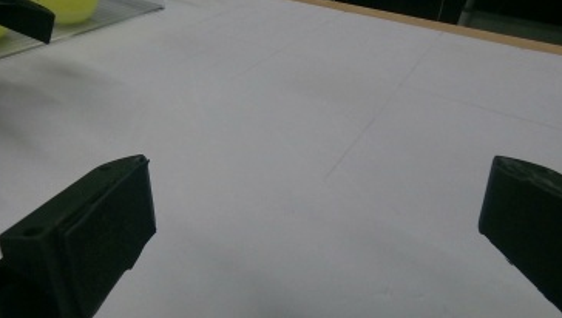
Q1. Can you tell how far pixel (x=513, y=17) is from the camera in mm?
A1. about 1245 mm

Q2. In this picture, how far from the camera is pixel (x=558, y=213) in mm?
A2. about 67 mm

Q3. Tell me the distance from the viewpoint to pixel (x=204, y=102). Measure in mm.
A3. about 246 mm

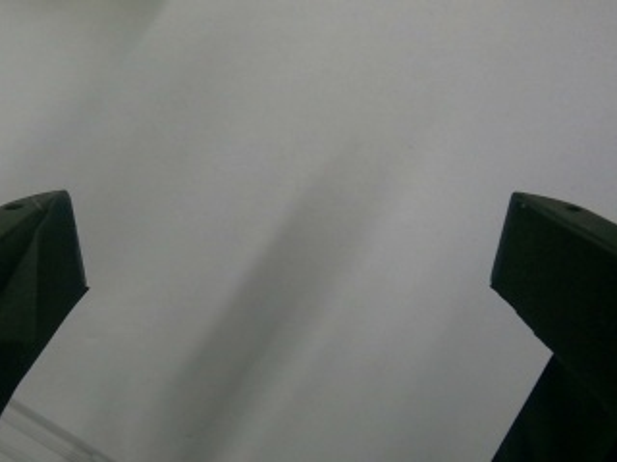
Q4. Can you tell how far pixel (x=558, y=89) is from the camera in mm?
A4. about 192 mm

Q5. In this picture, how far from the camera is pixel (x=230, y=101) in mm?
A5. about 170 mm

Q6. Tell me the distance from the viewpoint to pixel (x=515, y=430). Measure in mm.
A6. about 181 mm

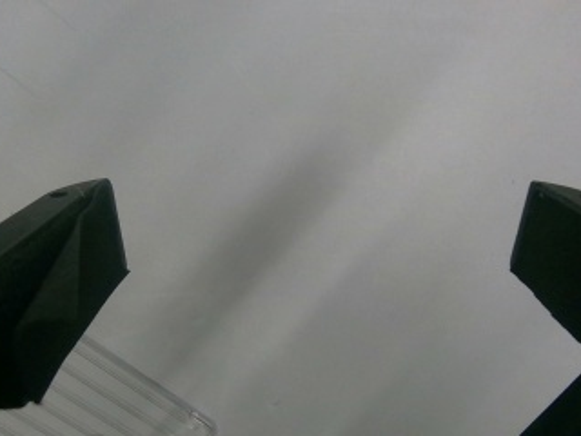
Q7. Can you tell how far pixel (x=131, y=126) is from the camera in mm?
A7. about 157 mm

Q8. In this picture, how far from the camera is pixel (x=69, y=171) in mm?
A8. about 158 mm

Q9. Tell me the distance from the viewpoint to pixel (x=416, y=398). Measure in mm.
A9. about 190 mm

